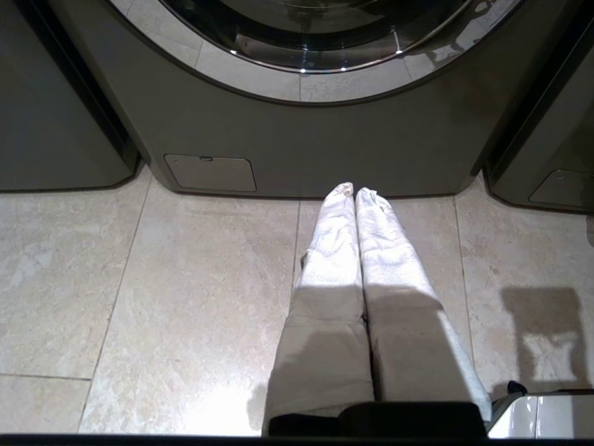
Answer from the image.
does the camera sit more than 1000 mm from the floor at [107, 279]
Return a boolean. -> False
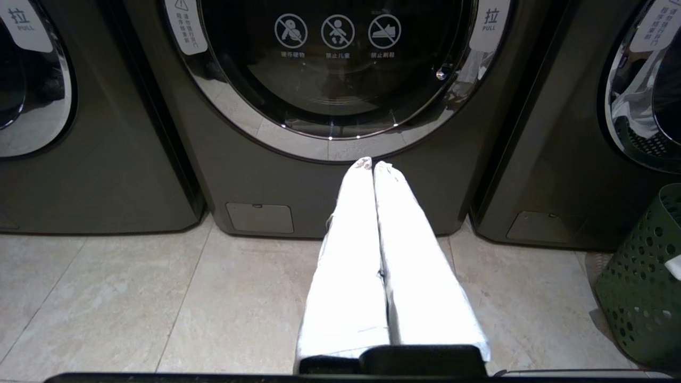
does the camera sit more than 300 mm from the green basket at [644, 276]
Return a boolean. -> True
